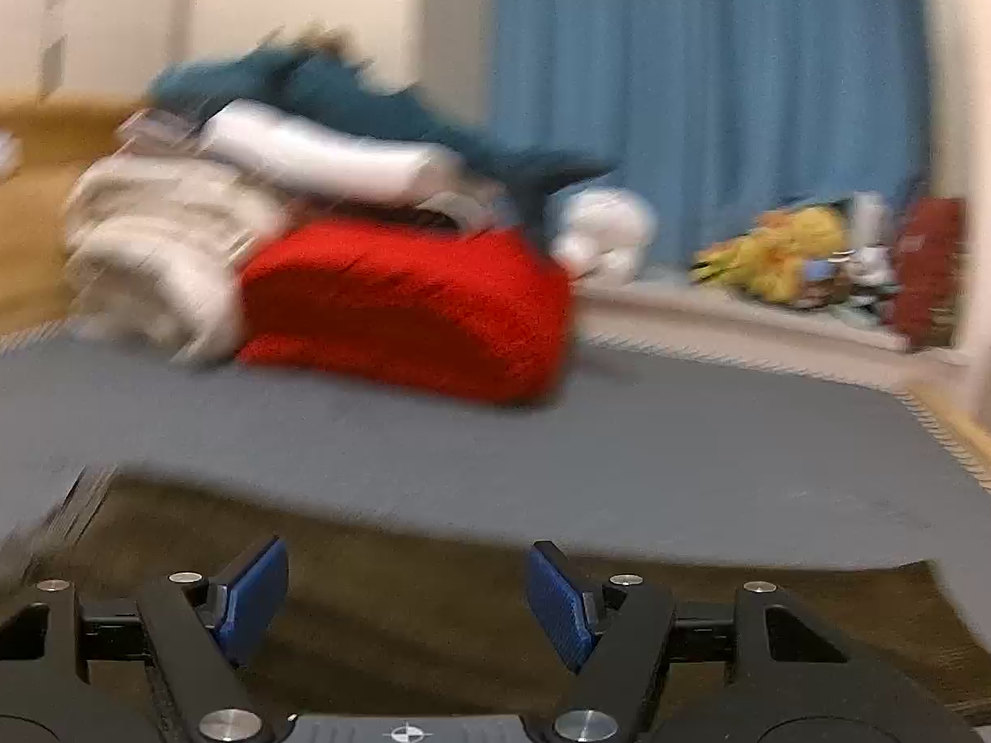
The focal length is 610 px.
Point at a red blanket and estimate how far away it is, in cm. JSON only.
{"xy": [470, 317], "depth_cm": 90.9}
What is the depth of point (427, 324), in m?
0.942
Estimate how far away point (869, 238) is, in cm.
131.3
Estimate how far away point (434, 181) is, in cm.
104.5
